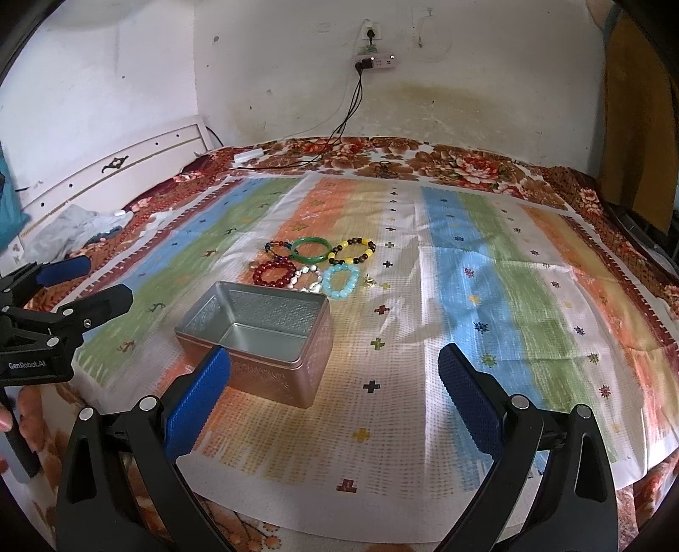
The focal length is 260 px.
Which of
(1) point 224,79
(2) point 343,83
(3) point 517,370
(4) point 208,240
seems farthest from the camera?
(1) point 224,79

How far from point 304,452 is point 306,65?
1.31 m

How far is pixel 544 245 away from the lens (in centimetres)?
47.6

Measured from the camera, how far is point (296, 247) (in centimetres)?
47.9

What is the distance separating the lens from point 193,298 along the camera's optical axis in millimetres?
355

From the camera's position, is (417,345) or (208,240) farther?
(208,240)

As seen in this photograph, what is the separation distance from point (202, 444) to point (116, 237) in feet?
2.31

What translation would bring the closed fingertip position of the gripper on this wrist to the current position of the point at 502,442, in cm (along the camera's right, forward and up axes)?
(4.6, -7.6, -1.1)

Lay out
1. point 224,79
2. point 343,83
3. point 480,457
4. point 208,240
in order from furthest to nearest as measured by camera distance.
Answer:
point 224,79
point 343,83
point 208,240
point 480,457

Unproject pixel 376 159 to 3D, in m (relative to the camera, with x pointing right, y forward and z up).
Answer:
(0.145, 0.931, 0.457)

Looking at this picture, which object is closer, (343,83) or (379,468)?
(379,468)

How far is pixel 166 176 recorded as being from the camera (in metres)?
0.95

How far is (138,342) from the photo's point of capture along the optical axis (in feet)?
0.91

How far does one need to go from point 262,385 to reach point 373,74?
1.17 meters

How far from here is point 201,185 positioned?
862 millimetres

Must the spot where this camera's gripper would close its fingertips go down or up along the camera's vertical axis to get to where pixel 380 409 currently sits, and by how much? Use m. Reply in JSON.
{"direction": "down", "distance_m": 0.083}

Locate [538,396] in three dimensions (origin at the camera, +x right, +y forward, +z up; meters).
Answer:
(0.224, 0.205, -0.132)

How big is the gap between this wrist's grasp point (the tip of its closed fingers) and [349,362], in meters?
0.15

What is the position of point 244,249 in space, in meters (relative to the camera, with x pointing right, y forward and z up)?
(-0.180, 0.475, 0.056)

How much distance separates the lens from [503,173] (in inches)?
31.32

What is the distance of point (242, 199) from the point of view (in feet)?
2.29

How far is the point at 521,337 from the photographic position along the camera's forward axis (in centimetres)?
27.9

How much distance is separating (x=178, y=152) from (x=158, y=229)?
729 mm

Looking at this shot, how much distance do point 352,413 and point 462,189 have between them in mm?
779

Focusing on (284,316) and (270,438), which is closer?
(270,438)

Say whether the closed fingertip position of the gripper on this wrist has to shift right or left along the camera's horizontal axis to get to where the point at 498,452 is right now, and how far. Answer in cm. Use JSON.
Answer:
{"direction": "right", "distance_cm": 4.6}

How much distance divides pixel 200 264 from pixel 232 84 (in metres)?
1.17
